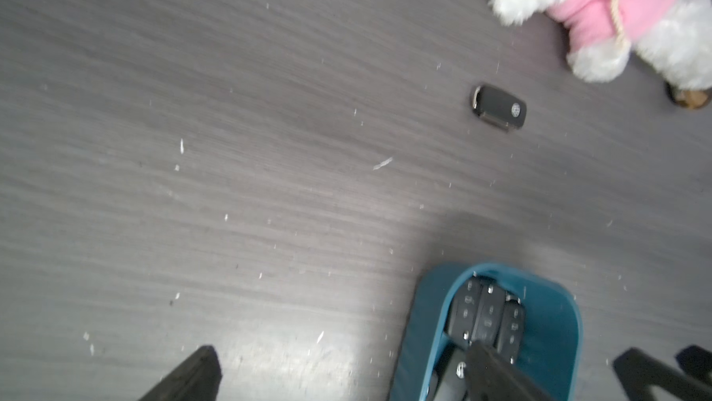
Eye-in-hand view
Operator: How much more must the gripper move forward for its fingers to be level with the black car key at (500, 108)?
Robot: Roughly 25.0 cm.
Operator: What translation, sideways and vertical only, points the jaws at the black car key at (500, 108)?
Robot: You'd go 18.1 cm to the right and 5.1 cm up.
